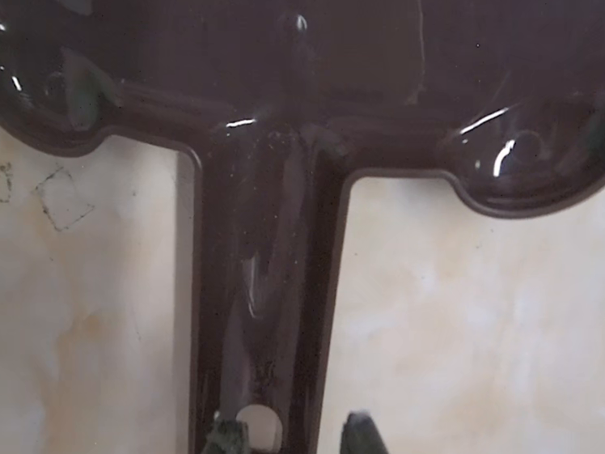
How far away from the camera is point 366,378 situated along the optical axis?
13.9 centimetres

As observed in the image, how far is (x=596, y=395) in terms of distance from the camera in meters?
0.134

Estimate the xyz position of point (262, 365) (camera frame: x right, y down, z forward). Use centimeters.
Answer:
(-1.0, 3.0, 13.6)

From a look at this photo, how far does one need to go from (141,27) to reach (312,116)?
0.039 m

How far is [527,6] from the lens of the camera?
10.1 centimetres

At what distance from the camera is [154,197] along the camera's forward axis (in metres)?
0.126

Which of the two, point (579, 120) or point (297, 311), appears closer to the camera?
point (579, 120)

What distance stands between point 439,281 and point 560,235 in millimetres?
27

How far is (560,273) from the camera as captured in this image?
123 mm

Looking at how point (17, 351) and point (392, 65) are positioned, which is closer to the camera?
point (392, 65)

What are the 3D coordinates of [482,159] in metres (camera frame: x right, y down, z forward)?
(0.037, -0.014, 0.112)

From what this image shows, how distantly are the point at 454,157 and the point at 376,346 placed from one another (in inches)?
1.88

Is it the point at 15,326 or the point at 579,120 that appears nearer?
the point at 579,120

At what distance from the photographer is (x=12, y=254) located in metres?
0.136

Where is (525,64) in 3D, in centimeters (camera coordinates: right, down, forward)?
(4.4, -3.0, 10.5)

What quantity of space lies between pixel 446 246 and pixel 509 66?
3.9cm

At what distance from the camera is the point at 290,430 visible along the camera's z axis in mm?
143

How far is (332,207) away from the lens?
11.9 centimetres

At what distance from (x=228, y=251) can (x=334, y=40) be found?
1.97 inches

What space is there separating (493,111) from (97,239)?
3.73 inches

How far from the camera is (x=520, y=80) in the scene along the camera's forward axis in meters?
0.106
